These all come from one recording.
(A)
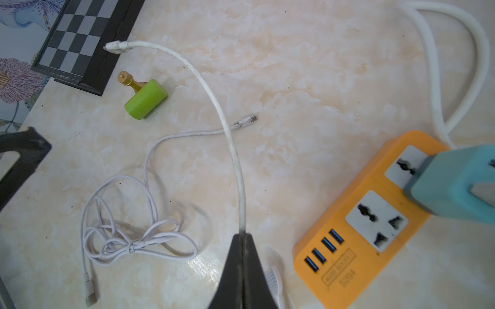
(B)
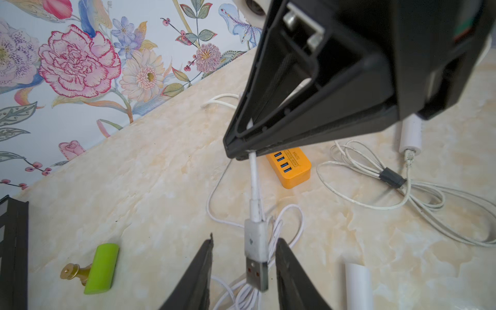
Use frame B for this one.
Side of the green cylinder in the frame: left.
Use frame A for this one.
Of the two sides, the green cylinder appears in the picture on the left.
